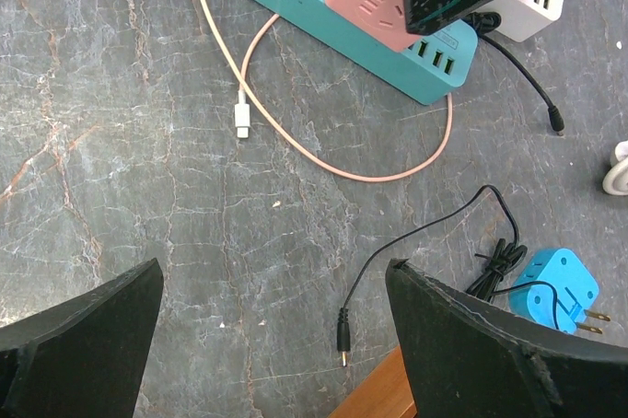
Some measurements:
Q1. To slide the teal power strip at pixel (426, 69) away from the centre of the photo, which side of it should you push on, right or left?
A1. left

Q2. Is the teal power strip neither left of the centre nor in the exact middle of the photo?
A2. yes

